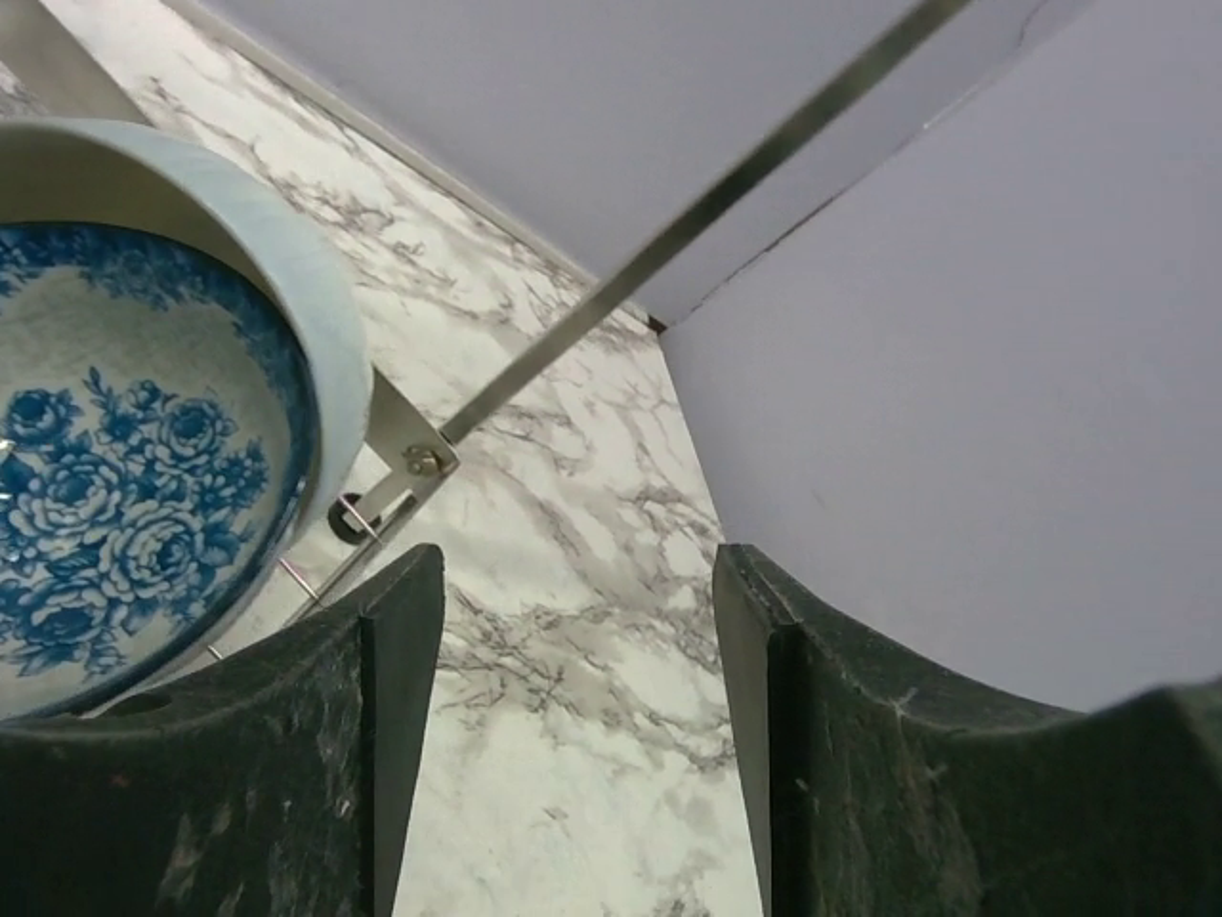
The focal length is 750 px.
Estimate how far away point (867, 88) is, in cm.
21.1
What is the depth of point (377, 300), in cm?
43.4
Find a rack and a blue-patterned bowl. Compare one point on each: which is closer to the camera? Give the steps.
Rack: pixel (41, 48), depth ≈ 25.6 cm
Blue-patterned bowl: pixel (159, 400), depth ≈ 18.8 cm
Depths: 18.8 < 25.6
Closer to the camera: blue-patterned bowl
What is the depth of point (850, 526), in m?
0.600
